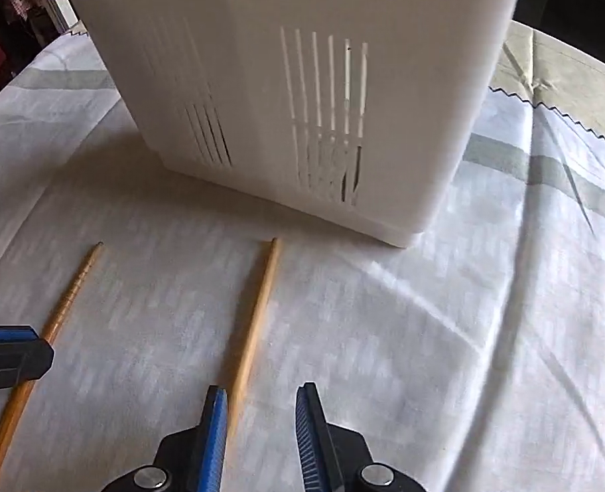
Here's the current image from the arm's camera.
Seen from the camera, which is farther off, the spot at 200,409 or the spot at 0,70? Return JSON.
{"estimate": "spot at 0,70"}
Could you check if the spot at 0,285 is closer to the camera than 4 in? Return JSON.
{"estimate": false}
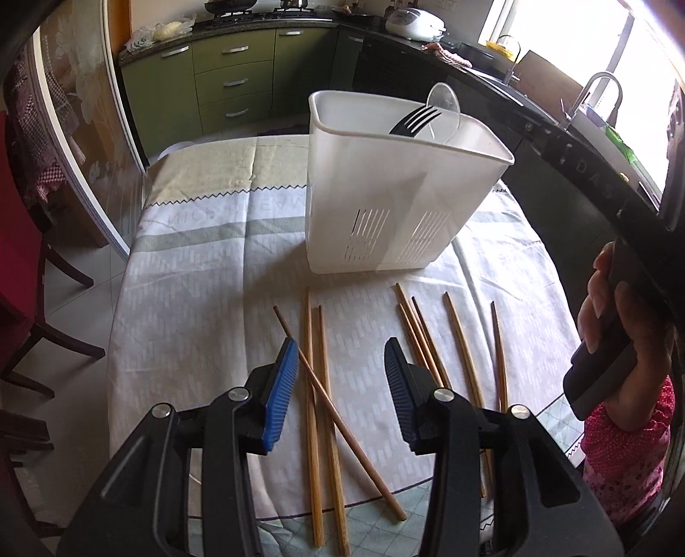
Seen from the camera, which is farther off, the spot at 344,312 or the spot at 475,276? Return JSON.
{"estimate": "spot at 475,276"}
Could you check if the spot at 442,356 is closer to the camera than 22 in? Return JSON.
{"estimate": true}
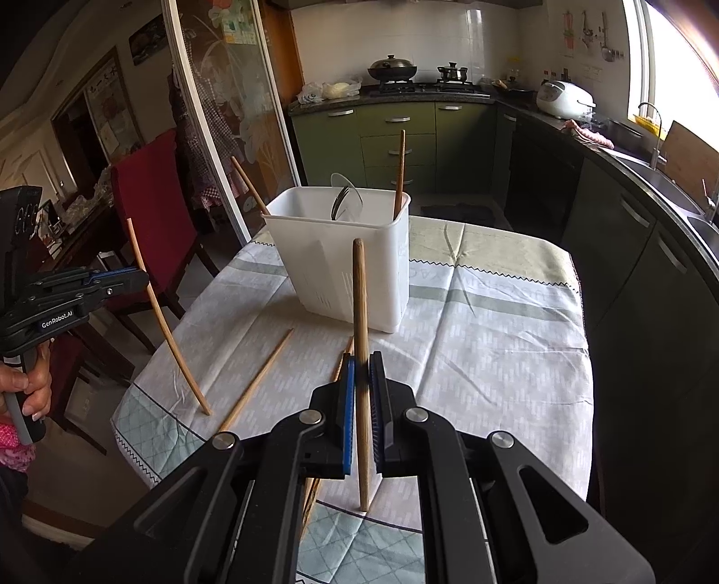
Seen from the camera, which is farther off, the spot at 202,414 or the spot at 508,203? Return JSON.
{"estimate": "spot at 508,203"}
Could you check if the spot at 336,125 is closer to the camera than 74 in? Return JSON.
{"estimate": true}
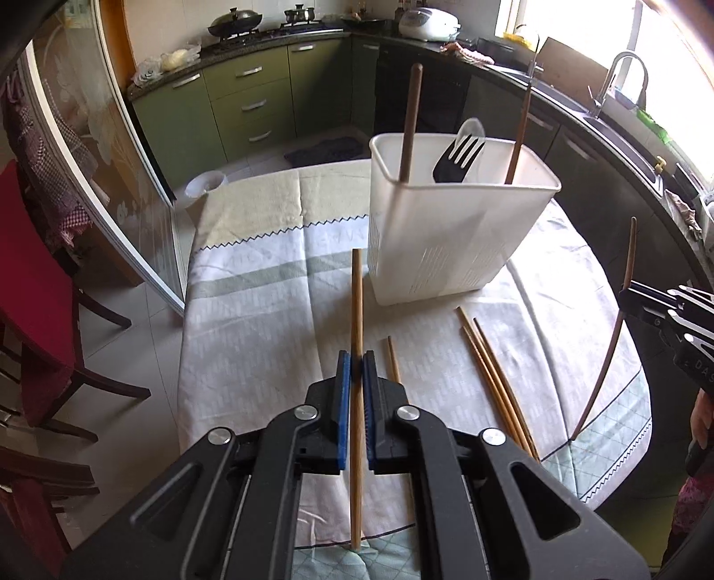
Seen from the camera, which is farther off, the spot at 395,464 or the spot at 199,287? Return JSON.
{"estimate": "spot at 199,287"}
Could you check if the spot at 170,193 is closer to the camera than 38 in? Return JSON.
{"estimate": false}
